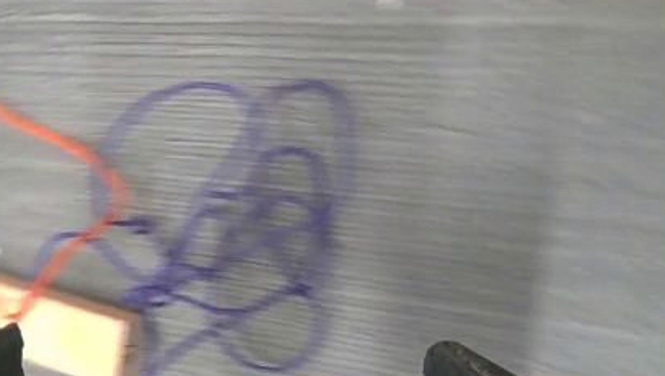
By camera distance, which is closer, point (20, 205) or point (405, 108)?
point (405, 108)

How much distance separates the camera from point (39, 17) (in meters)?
0.256

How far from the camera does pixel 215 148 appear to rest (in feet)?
0.782

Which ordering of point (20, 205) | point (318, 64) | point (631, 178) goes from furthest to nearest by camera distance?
1. point (20, 205)
2. point (318, 64)
3. point (631, 178)

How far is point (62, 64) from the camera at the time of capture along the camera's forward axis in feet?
0.832

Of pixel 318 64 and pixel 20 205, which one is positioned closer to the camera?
pixel 318 64

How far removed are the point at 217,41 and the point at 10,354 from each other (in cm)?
13.8

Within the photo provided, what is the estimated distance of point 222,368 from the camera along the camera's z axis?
23.5cm

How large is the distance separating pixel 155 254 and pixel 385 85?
97 mm

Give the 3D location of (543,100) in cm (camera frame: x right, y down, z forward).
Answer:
(5.9, -2.4, 21.4)

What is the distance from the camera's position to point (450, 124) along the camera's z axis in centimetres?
22.0

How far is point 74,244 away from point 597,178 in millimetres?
175

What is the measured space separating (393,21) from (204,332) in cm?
11.8

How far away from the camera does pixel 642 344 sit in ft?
0.674

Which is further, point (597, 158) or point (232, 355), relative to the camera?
point (232, 355)

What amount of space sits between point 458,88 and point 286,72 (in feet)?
0.178

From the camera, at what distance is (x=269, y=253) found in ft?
0.763

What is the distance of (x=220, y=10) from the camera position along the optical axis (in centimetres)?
23.9

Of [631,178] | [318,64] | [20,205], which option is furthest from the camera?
[20,205]

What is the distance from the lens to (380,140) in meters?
0.225

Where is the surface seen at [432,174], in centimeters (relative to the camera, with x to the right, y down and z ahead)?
(2.9, -0.3, 22.1)

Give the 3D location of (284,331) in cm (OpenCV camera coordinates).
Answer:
(-1.6, 4.8, 23.0)

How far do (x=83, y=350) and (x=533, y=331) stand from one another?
0.147m
